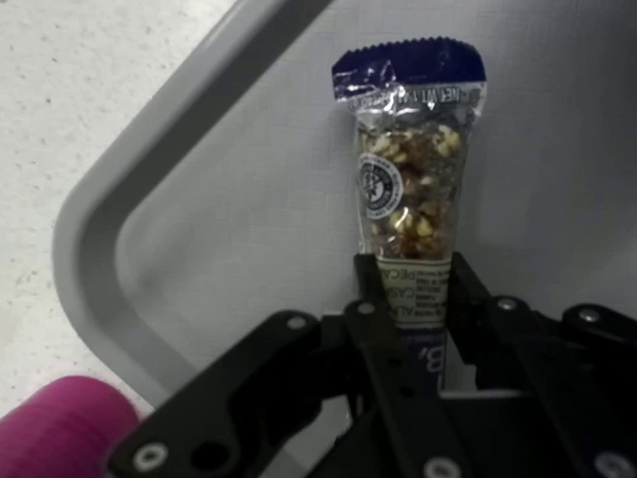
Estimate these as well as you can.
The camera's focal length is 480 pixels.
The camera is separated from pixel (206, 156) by 19.4 cm.
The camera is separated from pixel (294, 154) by 18.9 cm.
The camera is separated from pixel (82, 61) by 19.0 cm.
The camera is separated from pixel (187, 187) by 20.0 cm.
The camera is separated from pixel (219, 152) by 19.3 cm.
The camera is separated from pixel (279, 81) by 18.1 cm.
